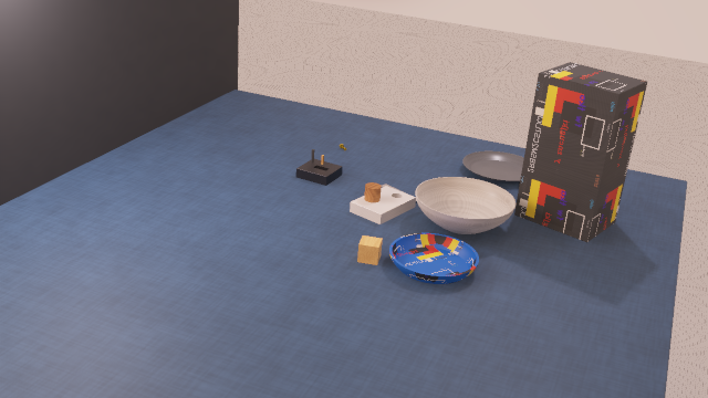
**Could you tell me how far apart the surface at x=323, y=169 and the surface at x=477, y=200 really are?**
28 cm.

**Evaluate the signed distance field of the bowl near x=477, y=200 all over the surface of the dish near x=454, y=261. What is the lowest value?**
2 cm.

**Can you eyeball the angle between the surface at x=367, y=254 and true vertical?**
0 degrees.

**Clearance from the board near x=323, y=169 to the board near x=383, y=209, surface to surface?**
9 cm.

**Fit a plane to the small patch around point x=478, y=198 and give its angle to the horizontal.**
46 degrees.

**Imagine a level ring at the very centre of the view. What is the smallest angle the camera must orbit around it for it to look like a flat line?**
25 degrees.

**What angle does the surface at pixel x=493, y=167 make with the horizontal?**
0 degrees.

